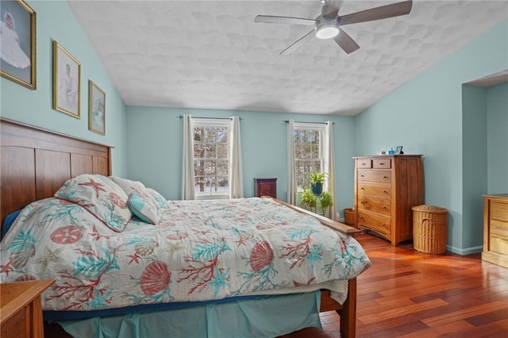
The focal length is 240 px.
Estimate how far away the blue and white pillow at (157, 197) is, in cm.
272.0
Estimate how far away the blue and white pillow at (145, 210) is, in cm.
185.8
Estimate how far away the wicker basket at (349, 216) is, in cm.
504.3
